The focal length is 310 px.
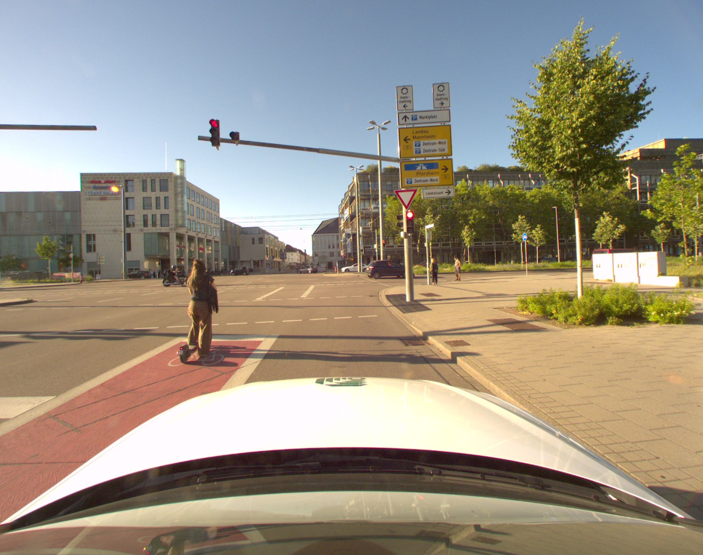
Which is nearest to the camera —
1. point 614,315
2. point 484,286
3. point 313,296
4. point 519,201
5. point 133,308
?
point 614,315

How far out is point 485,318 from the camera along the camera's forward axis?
757 cm

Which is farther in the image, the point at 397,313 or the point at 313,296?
the point at 313,296

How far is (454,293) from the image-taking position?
13.3m

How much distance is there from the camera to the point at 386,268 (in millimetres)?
25148

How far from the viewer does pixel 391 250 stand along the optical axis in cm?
6747

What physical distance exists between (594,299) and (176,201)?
6849 centimetres

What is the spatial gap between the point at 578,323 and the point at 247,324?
7.23 metres

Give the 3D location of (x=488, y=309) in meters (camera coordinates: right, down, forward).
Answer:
(3.71, 0.85, 8.61)

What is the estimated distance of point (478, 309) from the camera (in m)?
8.78

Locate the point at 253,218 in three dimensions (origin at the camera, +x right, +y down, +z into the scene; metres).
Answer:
(-10.87, -6.51, 33.31)

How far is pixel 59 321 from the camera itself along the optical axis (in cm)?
822

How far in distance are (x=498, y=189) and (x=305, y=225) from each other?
41.4 m

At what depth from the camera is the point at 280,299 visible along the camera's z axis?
42.2 ft

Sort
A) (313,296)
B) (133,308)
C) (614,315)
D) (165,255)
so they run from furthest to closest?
(165,255) → (313,296) → (133,308) → (614,315)

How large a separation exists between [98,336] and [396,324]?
21.7ft

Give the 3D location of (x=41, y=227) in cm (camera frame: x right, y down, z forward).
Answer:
(-6025, -965, 5637)

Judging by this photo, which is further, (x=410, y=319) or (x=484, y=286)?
(x=484, y=286)

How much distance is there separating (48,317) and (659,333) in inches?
573

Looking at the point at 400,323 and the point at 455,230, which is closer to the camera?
the point at 400,323

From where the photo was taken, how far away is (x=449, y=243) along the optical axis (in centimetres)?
6910

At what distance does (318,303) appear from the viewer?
11542 mm

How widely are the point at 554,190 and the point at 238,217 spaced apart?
3054 centimetres
